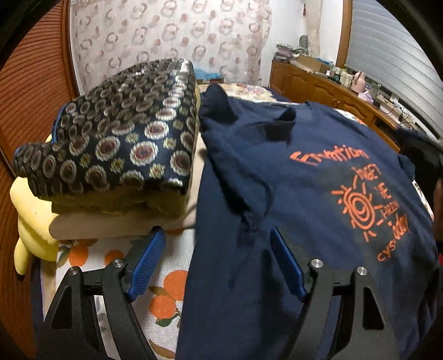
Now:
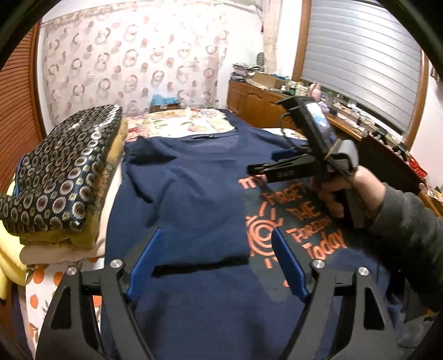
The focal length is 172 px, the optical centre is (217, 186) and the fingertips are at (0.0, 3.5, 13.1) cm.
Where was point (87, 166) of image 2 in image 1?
[184, 109]
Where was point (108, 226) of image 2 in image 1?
[199, 189]
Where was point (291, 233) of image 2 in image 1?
[379, 209]
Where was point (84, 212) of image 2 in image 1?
[188, 167]
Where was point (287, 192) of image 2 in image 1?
[366, 170]
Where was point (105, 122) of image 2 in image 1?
[183, 70]
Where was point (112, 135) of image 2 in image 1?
[194, 85]
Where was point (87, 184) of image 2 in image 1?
[189, 130]
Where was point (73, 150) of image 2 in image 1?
[150, 92]
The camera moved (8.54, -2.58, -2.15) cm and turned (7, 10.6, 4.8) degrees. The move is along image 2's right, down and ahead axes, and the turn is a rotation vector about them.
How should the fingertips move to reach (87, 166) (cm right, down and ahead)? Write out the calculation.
Same point in image 1: (184, 109)
Lens distortion: too large to triangulate
Depth ≈ 14.4 cm
Right of the camera ≈ -13.9 cm
Down from the camera ≈ -2.1 cm
From the fingertips = (right, down, depth) − fingertips = (-13.9, -2.1, 14.4) − (0.0, 3.5, 13.1) = (-13.9, -5.6, 1.3) cm
Between the fingers? no
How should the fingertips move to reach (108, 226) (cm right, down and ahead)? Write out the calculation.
Same point in image 1: (199, 189)
Lens distortion: too large to triangulate
Depth ≈ 16.0 cm
Right of the camera ≈ -12.2 cm
Down from the camera ≈ 4.6 cm
From the fingertips = (right, down, depth) − fingertips = (-12.2, 4.6, 16.0) − (0.0, 3.5, 13.1) = (-12.2, 1.1, 2.9) cm
Between the fingers? no
